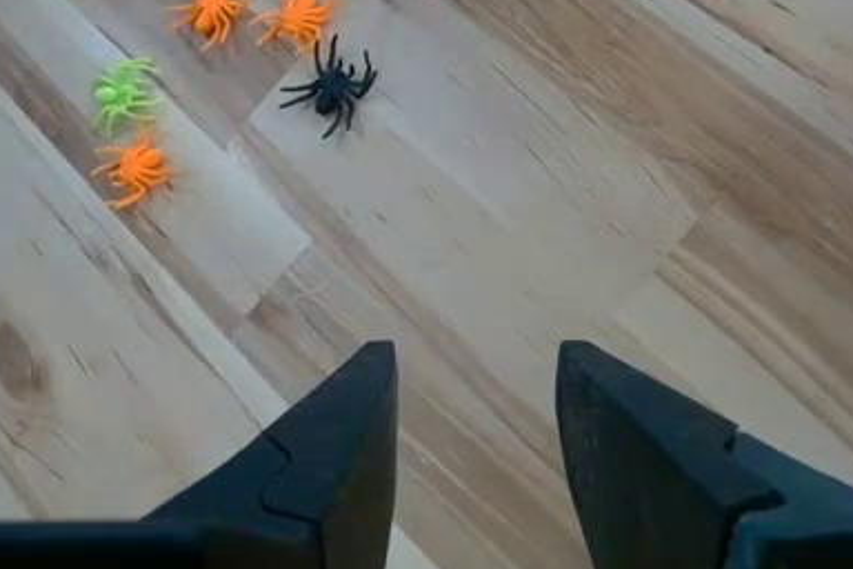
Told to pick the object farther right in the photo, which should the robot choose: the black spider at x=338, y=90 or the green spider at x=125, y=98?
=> The black spider
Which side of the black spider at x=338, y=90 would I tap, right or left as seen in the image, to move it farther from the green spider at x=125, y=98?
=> Left
